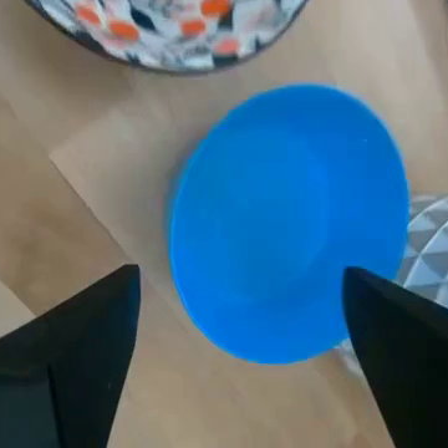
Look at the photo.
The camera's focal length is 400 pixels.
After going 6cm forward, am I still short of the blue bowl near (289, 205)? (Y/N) Y
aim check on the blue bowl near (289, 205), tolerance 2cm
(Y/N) N
